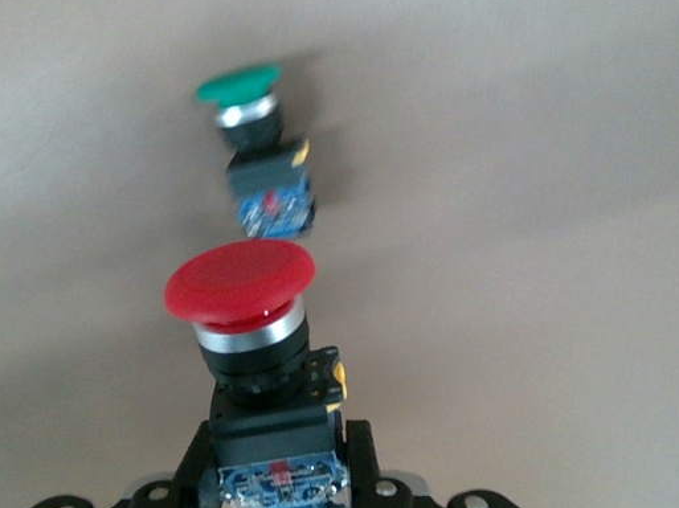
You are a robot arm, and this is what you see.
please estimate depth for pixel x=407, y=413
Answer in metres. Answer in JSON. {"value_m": 0.335}
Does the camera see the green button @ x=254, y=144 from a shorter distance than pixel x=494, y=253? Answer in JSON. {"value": true}
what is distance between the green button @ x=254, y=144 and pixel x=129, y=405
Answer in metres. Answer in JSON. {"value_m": 0.212}
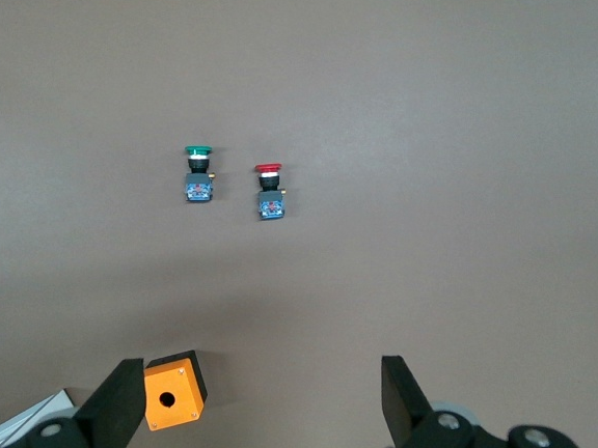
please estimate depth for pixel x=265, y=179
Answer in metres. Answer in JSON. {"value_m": 0.566}
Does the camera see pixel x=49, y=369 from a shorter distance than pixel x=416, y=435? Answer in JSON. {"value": false}
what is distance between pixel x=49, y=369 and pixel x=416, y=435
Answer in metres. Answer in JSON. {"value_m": 0.679}
